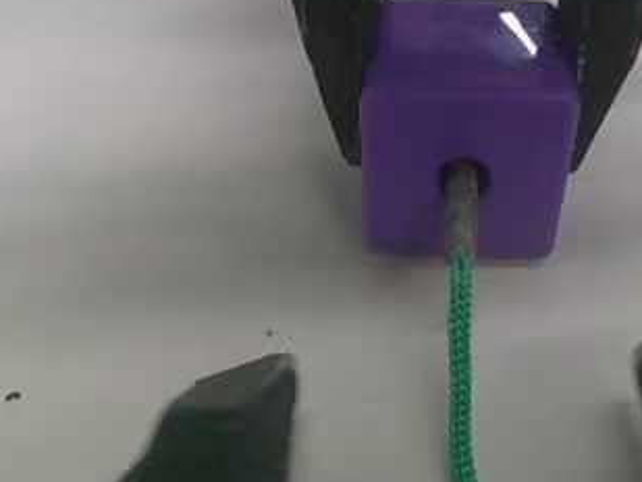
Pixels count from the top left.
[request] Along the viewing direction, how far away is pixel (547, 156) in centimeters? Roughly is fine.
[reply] roughly 11 centimeters
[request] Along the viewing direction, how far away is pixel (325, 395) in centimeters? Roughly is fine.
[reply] roughly 11 centimeters
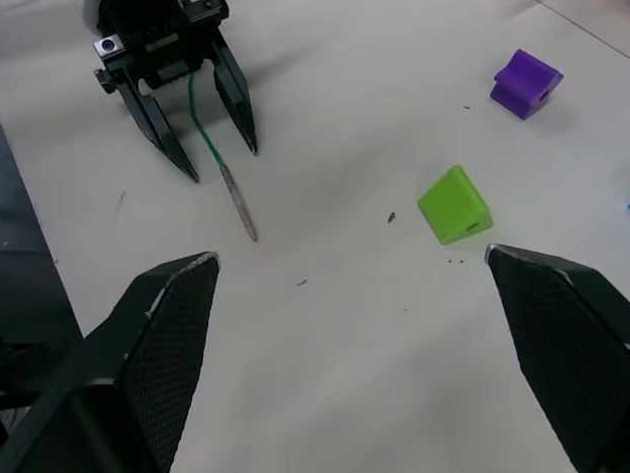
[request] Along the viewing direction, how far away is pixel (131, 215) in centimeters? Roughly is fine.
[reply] roughly 22 centimeters
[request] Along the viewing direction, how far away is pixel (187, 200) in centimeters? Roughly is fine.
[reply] roughly 22 centimeters
